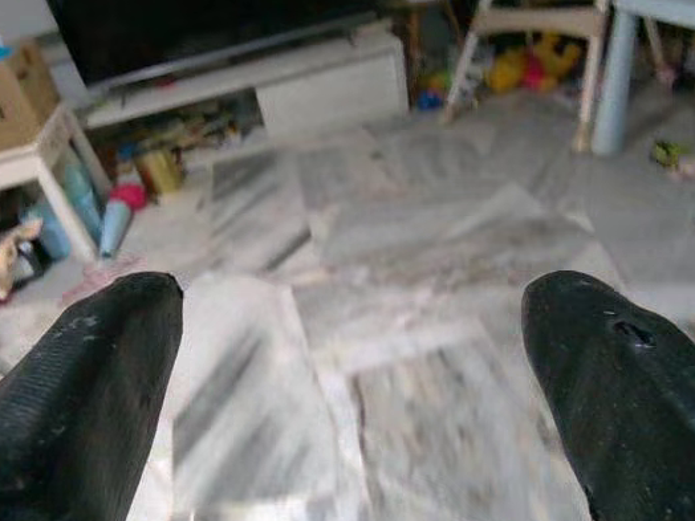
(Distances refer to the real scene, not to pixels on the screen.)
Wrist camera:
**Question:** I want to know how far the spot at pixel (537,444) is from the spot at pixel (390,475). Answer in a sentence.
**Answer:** The real-world distance between the spot at pixel (537,444) and the spot at pixel (390,475) is approximately 254 mm.

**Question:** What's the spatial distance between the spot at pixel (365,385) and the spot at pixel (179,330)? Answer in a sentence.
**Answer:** The segment joining the spot at pixel (365,385) and the spot at pixel (179,330) has a length of 1013 mm.

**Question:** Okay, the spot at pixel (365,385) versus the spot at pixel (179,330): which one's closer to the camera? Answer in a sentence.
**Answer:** Between the spot at pixel (365,385) and the spot at pixel (179,330), the one more in the foreground is the spot at pixel (179,330).

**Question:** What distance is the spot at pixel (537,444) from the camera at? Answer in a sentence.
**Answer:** The distance between the lens and the spot at pixel (537,444) is 928 mm.

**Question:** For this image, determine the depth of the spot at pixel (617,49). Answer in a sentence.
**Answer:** From the viewpoint of this photo, the spot at pixel (617,49) is 1449 mm away.

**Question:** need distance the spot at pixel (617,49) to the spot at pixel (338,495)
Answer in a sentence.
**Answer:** The spot at pixel (338,495) lies at a distance from the spot at pixel (617,49) of about 1299 mm.

